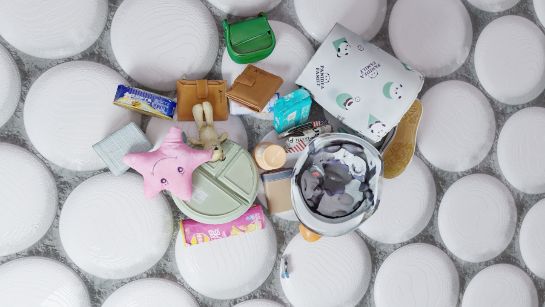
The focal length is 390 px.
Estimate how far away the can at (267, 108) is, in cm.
102.9
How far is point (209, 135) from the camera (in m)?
0.945
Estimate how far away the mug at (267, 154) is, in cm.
100.3
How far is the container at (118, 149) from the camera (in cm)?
95.7
